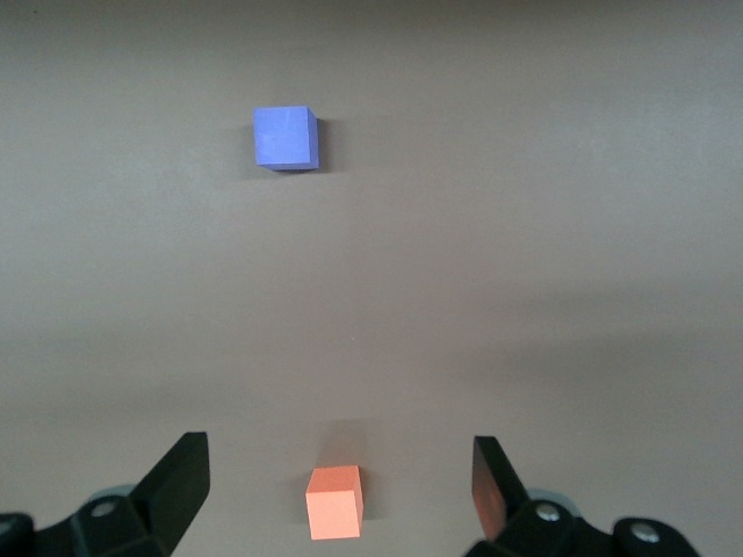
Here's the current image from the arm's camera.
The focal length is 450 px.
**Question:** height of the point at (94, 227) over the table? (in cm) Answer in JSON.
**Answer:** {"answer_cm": 0.0}

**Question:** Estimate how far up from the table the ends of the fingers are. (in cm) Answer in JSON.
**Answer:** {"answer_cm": 40.3}

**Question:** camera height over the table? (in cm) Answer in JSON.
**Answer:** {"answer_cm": 55.6}

